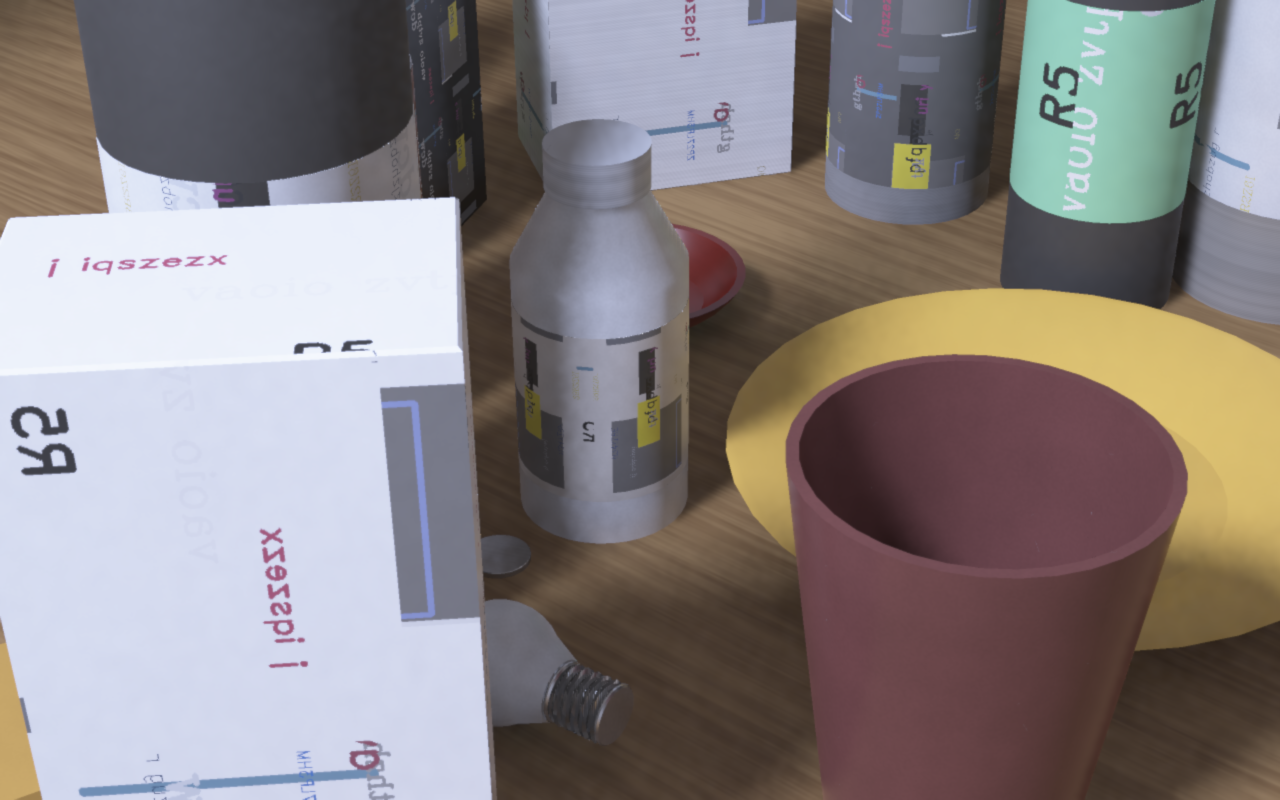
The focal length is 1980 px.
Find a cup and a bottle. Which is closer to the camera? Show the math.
Cup: at (961, 638), depth ≈ 40.9 cm
Bottle: at (601, 341), depth ≈ 54.7 cm
Compare the depths: 40.9 < 54.7
Closer to the camera: cup
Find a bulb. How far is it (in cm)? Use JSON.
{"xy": [548, 678], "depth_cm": 49.7}
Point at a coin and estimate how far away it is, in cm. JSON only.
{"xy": [504, 556], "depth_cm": 57.5}
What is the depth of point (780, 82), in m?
0.769
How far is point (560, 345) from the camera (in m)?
0.550
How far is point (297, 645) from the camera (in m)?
0.385
